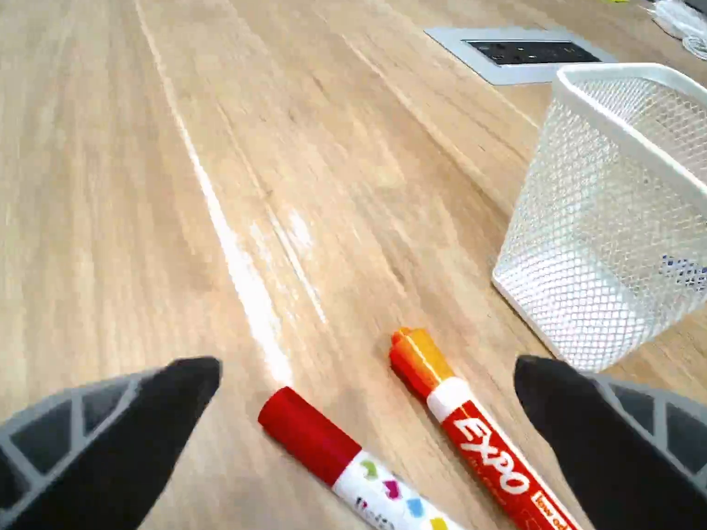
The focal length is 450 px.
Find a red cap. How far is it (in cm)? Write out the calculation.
Location: (290, 417)
Endpoints: (267, 400), (345, 467)
Size in pixels = √((345 − 267)² + (467 − 400)²) = 103 px
Real size ≈ 3.5 cm
Distance = focal length × real size / size in pixels = 450 × 3.5 / 103 = 15.3 cm
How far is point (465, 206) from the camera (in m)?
0.271
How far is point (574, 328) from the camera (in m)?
0.188
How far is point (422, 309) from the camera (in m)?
0.213
